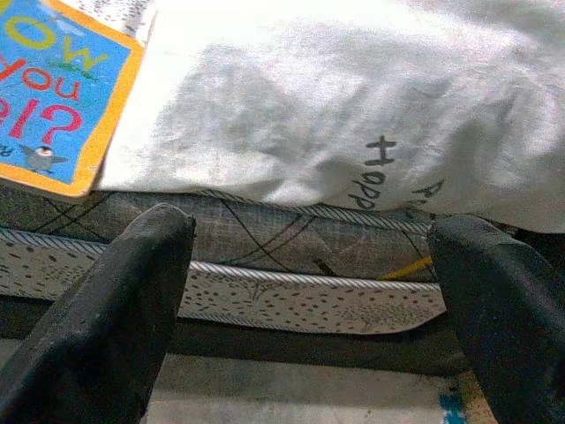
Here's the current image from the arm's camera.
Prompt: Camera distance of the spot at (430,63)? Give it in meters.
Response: Approximately 0.194 meters

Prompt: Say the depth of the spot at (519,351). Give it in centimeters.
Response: Approximately 6.5 centimeters

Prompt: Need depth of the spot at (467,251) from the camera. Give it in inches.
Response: Approximately 3.2 inches

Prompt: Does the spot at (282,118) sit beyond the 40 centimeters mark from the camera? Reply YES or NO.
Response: NO

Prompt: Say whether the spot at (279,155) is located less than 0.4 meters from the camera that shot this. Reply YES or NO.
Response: YES

